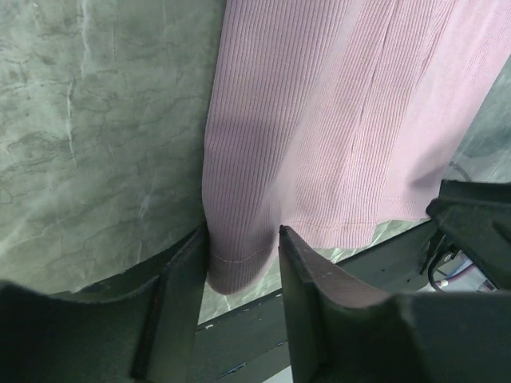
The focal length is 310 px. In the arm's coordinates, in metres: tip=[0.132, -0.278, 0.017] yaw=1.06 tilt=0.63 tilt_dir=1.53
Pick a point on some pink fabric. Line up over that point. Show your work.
Pink fabric: pixel (346, 101)
Spot straight below the gripper: (241, 230)
Error right in the picture: about 0.059 m
Error up in the picture: about 0.052 m
Picture right, in the arm's axes = (cos(yaw), sin(yaw)) = (cos(1.06), sin(1.06)) = (0.489, 0.872)
Picture up, in the arm's axes = (-sin(yaw), cos(yaw)) = (-0.872, 0.489)
Move = error right * picture right + error up * picture up = 0.059 * (0.489, 0.872) + 0.052 * (-0.872, 0.489) = (-0.016, 0.077) m
Goal = tip + move = (0.132, -0.278) + (-0.016, 0.077) = (0.116, -0.201) m
Distance to move = sqrt((-0.016)^2 + 0.077^2) = 0.079 m
Lined up already (within 0.02 m)? 0.079 >= 0.02, so no
